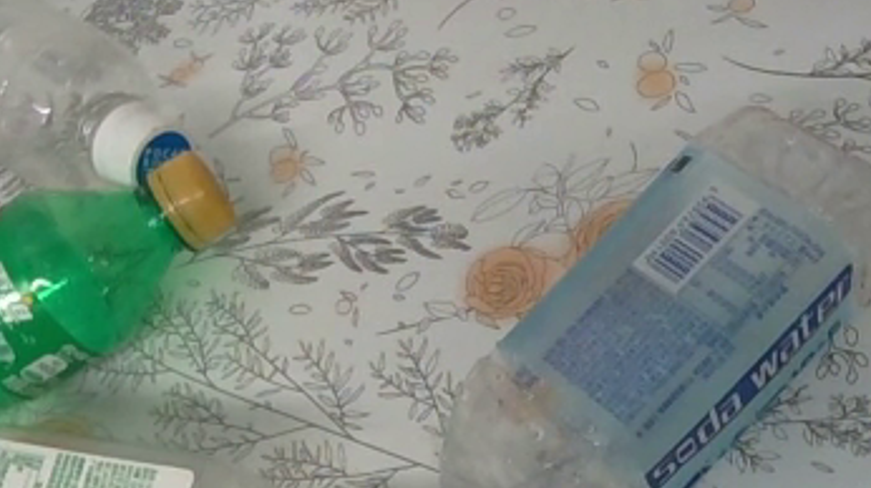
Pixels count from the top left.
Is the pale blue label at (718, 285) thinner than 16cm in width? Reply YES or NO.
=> YES
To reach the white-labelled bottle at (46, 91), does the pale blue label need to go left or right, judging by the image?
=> left
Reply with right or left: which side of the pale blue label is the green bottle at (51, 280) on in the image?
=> left
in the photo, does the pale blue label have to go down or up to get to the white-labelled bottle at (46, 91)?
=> up
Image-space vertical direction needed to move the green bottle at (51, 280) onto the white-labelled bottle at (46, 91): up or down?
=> up
